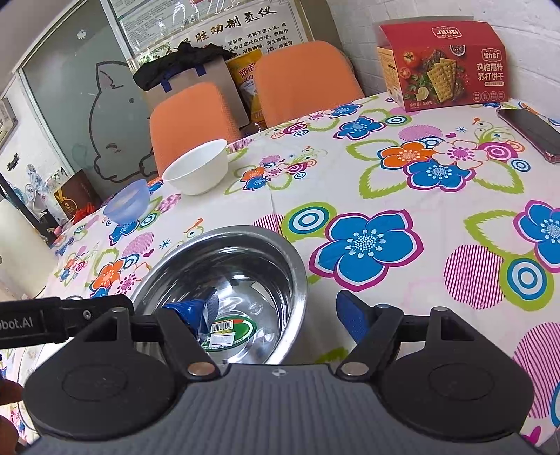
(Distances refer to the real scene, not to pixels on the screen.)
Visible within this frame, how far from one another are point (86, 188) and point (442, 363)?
6.481ft

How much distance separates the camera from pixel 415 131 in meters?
0.321

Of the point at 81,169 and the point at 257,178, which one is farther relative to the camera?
the point at 81,169

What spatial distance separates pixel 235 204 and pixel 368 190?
16.6cm

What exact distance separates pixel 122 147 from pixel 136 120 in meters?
0.220

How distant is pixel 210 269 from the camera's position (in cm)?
21.3

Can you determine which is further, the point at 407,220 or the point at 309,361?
the point at 407,220

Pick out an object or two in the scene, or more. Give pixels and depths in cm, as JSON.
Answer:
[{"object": "steel bowl", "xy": [245, 259], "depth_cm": 20.0}]

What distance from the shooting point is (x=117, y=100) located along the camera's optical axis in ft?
4.032

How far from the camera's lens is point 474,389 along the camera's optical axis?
0.039 m

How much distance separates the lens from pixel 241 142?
1.681 ft

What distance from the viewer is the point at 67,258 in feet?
1.440

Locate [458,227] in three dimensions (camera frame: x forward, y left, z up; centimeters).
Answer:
(18.0, -14.7, 0.1)

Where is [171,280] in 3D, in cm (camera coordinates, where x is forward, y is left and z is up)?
(20.8, 9.3, -4.5)

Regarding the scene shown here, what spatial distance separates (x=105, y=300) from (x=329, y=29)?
4.934 feet

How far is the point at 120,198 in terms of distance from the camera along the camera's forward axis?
0.446 meters

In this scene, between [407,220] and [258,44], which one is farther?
[258,44]

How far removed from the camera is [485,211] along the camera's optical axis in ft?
0.585
